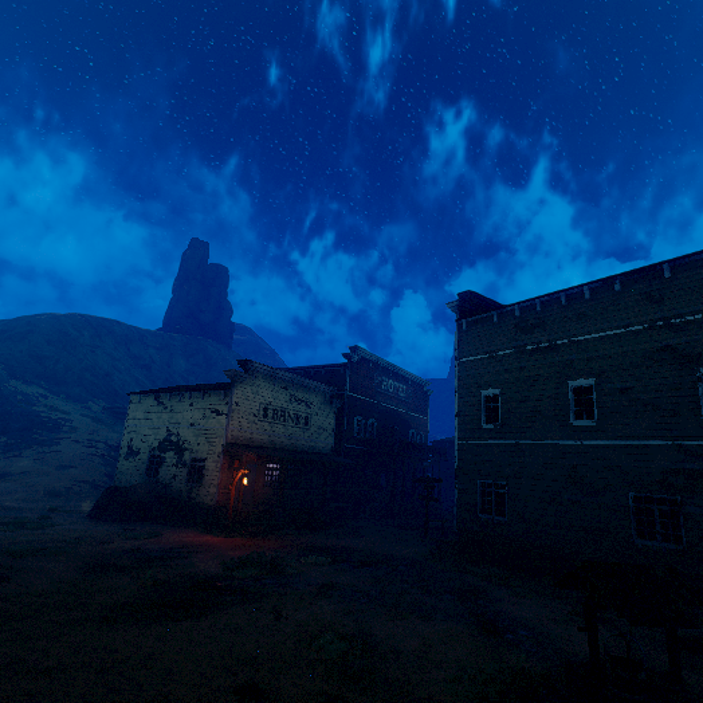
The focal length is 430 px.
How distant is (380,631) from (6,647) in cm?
701

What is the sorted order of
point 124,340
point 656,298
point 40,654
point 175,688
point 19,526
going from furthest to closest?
point 124,340
point 19,526
point 656,298
point 40,654
point 175,688

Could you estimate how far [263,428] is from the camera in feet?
82.9

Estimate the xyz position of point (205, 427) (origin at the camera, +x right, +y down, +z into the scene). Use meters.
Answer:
(-8.20, 4.28, 23.86)

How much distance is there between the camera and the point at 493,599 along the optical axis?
13.0 m

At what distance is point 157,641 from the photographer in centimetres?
793

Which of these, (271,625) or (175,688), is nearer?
(175,688)

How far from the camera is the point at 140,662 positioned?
7116mm

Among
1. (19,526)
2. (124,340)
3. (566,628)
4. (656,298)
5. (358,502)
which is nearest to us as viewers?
(566,628)

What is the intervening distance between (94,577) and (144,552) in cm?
376

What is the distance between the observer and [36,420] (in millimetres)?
41216

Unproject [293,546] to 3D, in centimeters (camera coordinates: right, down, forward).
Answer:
(-253, 841, 1837)

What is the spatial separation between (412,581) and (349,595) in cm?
321

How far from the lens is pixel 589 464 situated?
15820mm

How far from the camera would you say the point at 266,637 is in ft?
28.0

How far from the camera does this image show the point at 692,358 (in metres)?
14.1

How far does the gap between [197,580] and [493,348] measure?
15194 mm

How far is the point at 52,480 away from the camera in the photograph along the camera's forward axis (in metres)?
29.9

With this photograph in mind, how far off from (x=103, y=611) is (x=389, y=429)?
30.6 m

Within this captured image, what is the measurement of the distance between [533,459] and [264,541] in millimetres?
12034

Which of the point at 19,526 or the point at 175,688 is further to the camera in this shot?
the point at 19,526

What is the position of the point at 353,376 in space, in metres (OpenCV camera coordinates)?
(0.13, 2.01, 34.32)

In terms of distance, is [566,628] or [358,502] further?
[358,502]
